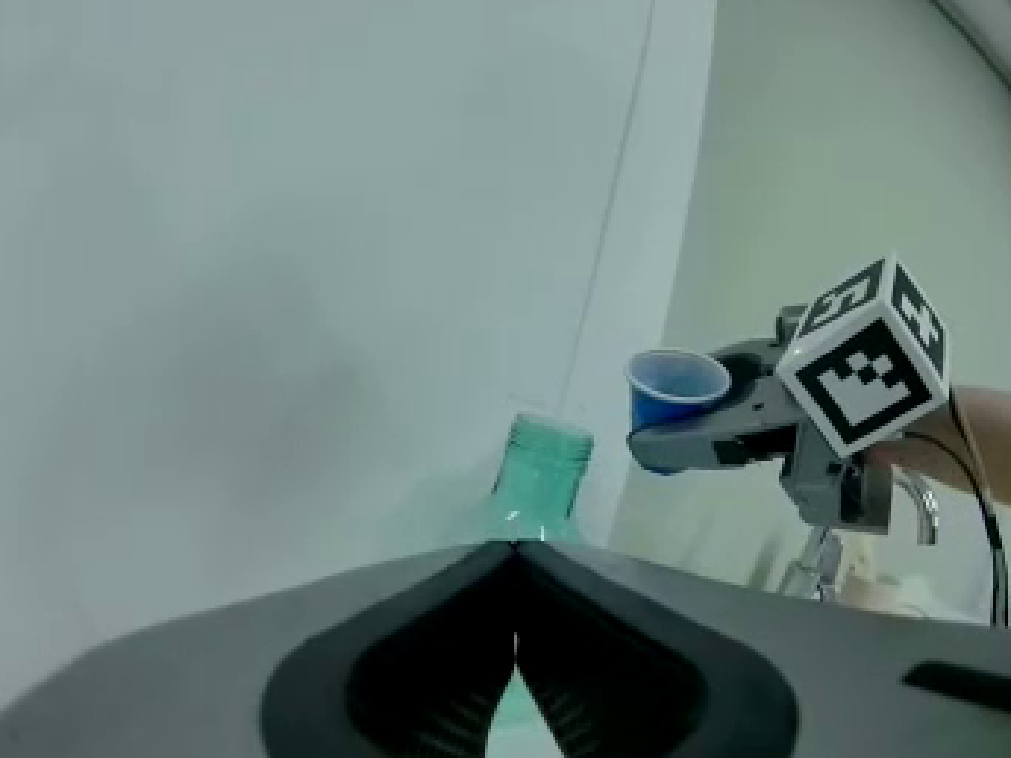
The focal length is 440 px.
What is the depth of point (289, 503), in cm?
39.6
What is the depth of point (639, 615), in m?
0.069
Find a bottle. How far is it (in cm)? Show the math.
Position in the image: (536, 471)
Edges: (497, 472), (577, 490)
Apparent size = √((577 - 497)² + (490 - 472)²) = 82 px
Physical size ≈ 6.0 cm
Depth = focal length × physical size / apparent size = 440 × 6.0 / 82 = 32.2 cm
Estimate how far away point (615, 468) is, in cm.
45.3
